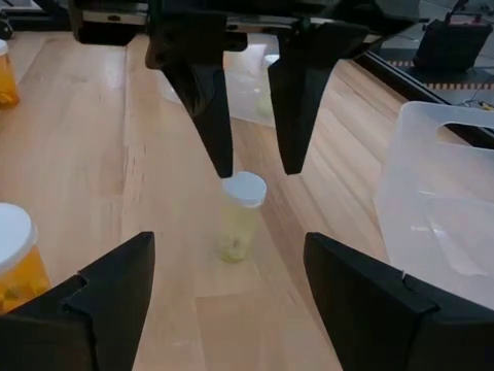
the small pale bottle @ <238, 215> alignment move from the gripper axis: 1 centimetre to the right, then 4 centimetres down.
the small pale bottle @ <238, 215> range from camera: 21 centimetres.
